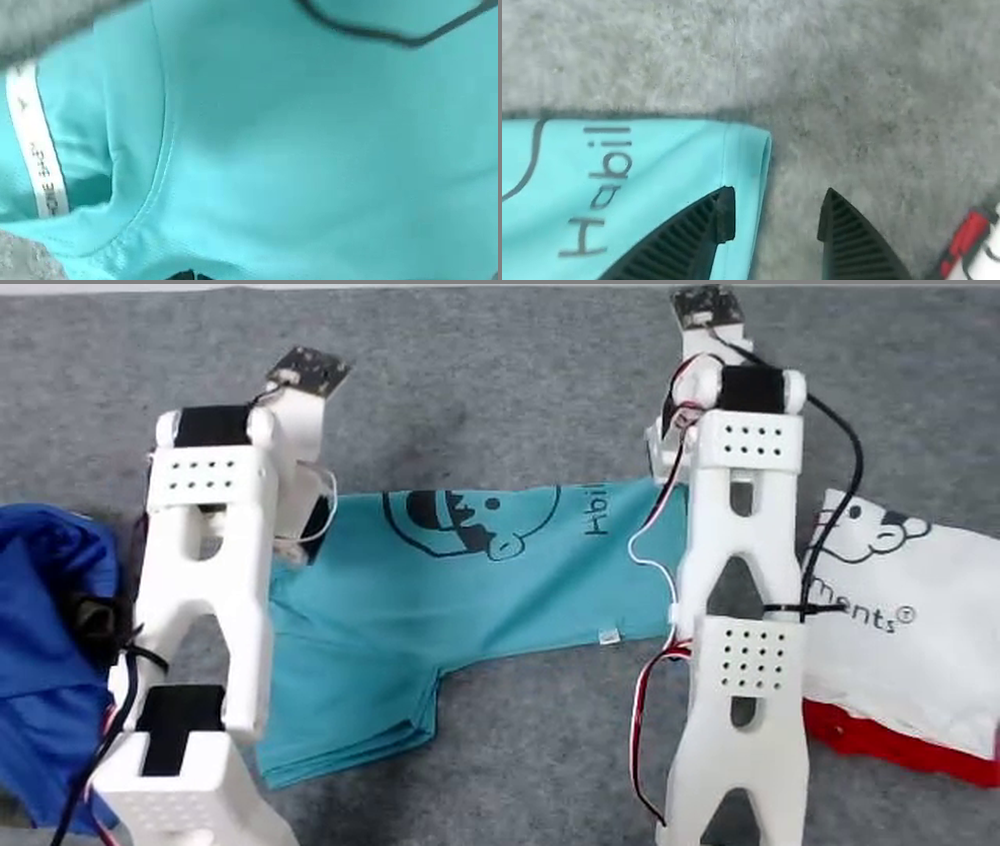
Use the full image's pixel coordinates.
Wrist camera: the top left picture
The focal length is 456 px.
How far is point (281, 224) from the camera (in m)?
0.164
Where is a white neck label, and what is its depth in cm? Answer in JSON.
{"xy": [36, 140], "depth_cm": 15.5}
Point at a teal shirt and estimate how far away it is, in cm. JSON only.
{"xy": [325, 144], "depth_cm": 15.7}
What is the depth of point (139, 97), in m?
0.151
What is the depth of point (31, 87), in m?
0.151
